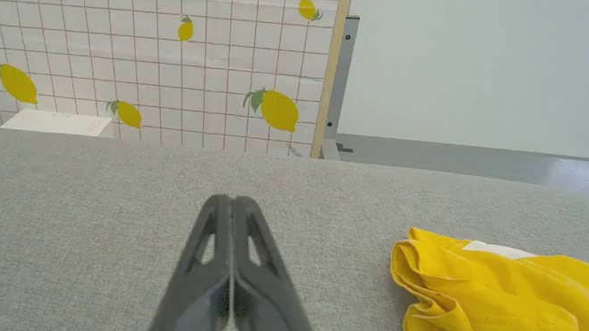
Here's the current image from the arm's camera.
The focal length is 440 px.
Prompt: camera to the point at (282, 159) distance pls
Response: 17.5 inches.

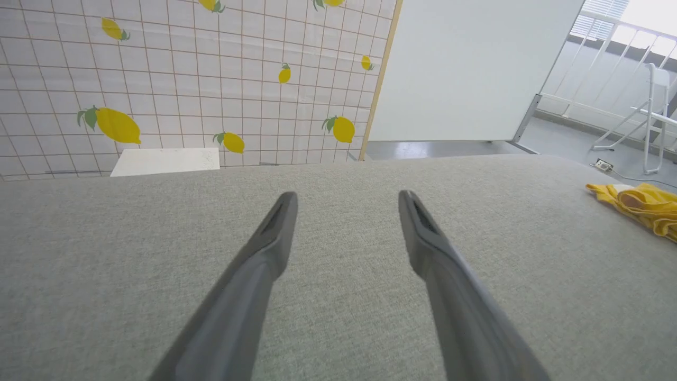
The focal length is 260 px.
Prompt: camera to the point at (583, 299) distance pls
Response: 6.7 inches.

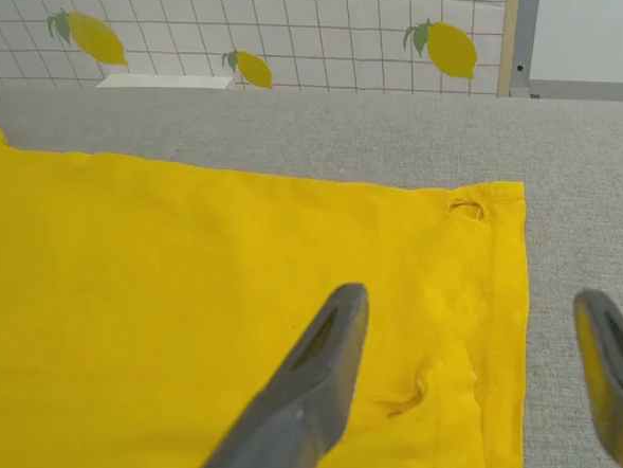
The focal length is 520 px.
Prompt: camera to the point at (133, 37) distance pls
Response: 38.0 inches.

